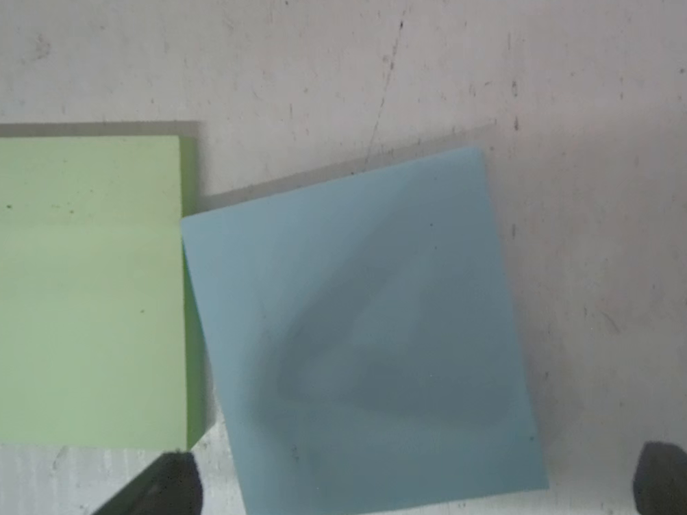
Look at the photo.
Q1. right shift needed to reach the green sticky note at (59, 340)?
[A] No [B] Yes
A1. A

Q2. The blue sticky note at (351, 289), left of the hand or right of it?
[A] left [B] right
A2. A

Q3. Looking at the wrist feed, should the fingers be moved up or down to point at the blue sticky note at (351, 289)?
[A] down [B] up
A3. B

Q4. How far does the hand need to go straight ahead to be even with the green sticky note at (59, 340)?
[A] 32mm [B] 16mm [C] 8mm
A4. A

Q5. Along the gripper's pointing direction, how far is the fingertip plane from the blue sticky note at (351, 289)?
[A] 29mm [B] 18mm
A5. A

